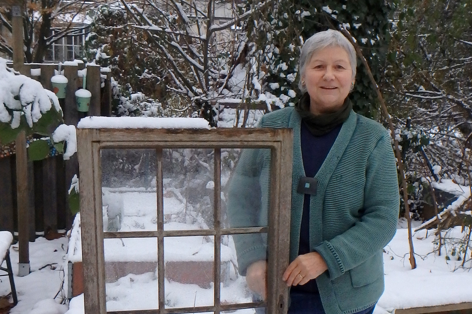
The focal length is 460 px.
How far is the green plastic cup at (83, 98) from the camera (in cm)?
428.1
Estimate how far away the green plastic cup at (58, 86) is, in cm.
417.6
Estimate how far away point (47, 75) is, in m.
4.207
